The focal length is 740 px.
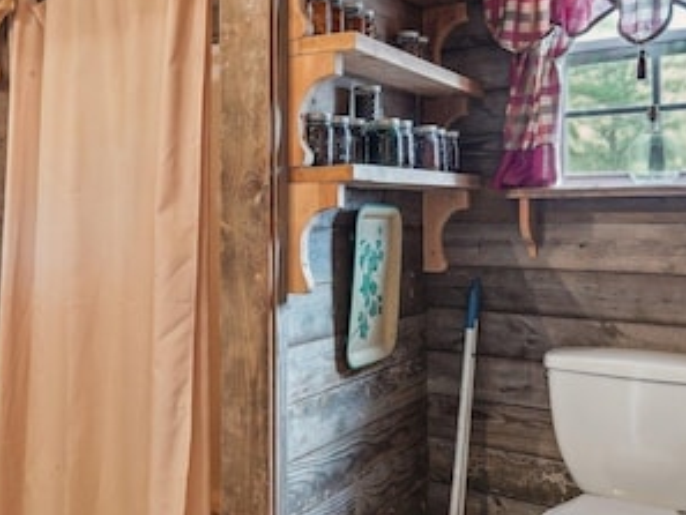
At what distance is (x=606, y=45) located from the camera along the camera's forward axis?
7.86 feet

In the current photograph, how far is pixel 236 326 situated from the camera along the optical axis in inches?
68.5

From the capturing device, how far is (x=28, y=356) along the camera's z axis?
212 cm

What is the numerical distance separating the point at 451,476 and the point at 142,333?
1.20 m

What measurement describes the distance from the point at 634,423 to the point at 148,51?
5.23 feet

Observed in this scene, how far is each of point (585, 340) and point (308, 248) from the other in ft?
3.32

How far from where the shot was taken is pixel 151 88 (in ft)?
6.21

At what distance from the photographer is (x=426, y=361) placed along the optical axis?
263 cm

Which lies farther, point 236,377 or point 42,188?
point 42,188

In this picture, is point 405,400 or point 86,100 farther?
point 405,400

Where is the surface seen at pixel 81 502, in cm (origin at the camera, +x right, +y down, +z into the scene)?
(-74, 69, 204)

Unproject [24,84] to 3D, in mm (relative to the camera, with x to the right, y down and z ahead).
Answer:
(-971, -528, 2097)

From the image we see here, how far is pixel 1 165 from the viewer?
2173mm

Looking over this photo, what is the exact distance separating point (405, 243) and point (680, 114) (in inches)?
33.4

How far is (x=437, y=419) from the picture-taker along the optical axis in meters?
2.64

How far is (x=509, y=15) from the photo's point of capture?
7.64 feet

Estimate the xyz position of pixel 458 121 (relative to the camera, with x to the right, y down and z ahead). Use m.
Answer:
(0.36, -0.46, 2.55)

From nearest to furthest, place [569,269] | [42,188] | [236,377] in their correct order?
1. [236,377]
2. [42,188]
3. [569,269]

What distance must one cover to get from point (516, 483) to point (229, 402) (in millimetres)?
1148

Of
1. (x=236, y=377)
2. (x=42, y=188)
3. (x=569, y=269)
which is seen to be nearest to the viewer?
(x=236, y=377)

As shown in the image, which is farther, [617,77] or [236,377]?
[617,77]

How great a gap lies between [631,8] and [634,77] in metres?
0.26

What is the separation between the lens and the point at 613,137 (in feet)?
7.93
